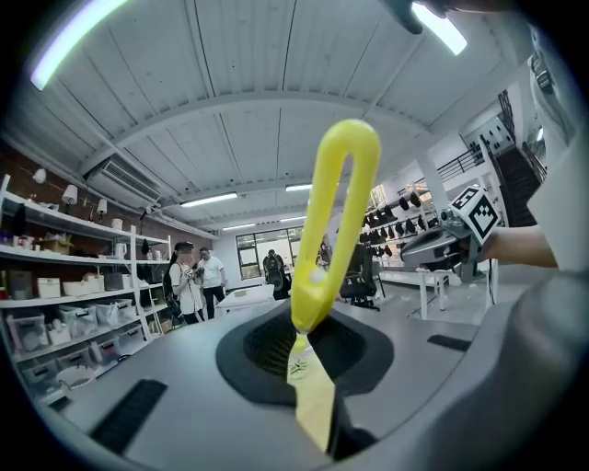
depth at pixel 215,130: 1.39 m
closer one (pixel 280,118, pixel 299,177): Pixel 280,118
Distance (pixel 223,255, pixel 280,118): 4.86 m
pixel 386,216 distance from viewpoint: 2.77 m
depth of pixel 223,255: 4.87 m
distance camera to pixel 204,200: 2.33 m
pixel 392,164 observed depth: 2.62 m
